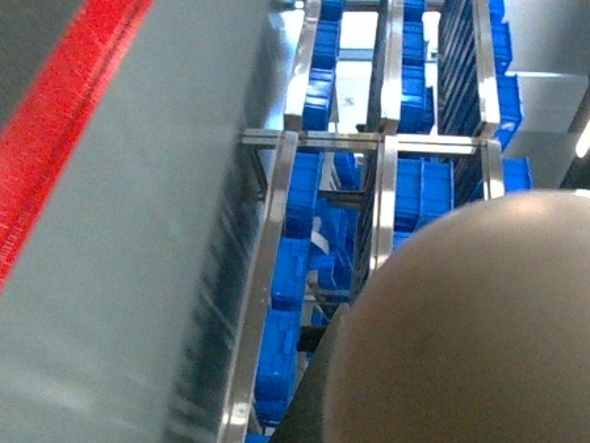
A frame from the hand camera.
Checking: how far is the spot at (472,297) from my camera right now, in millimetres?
73 mm
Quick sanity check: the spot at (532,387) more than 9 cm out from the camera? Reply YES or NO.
NO
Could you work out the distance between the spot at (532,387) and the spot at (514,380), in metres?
0.002 m
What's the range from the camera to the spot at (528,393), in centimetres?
6.5 cm
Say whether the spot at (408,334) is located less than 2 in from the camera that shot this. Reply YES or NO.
NO
